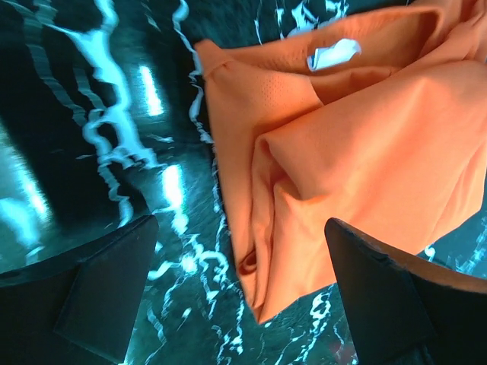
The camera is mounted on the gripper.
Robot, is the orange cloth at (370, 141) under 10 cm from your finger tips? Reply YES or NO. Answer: YES
